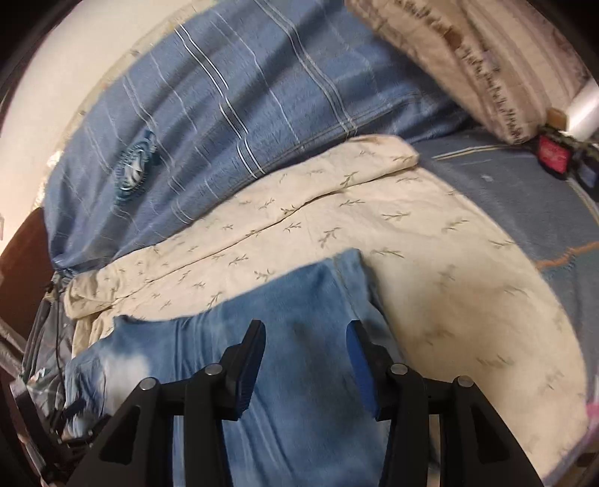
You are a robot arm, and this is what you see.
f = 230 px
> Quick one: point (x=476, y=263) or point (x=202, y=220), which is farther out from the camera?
Point (x=202, y=220).
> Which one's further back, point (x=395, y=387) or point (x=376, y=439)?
Point (x=376, y=439).
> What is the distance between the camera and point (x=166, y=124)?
Approximately 31.3 centimeters.
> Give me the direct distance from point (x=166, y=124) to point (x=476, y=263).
Approximately 49.5 centimeters.
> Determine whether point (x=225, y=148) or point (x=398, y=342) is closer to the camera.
Point (x=398, y=342).
